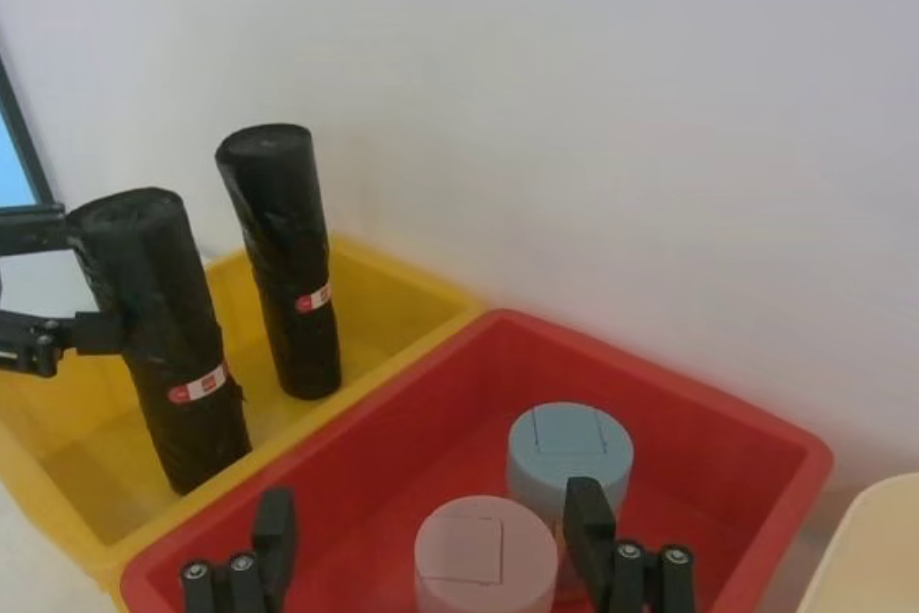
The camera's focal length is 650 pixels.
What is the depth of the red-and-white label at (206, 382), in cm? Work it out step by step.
Actual size ≈ 2.9 cm
Edge pixels: (171, 400), (227, 373)
Size in the image = √((227 − 171)² + (400 − 373)²) = 62 px
Depth = focal length × actual size ÷ size in the image = 650 × 2.9 ÷ 62 = 30.4 cm
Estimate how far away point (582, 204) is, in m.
0.322
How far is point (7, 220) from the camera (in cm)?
28.6
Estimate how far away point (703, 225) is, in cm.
28.3
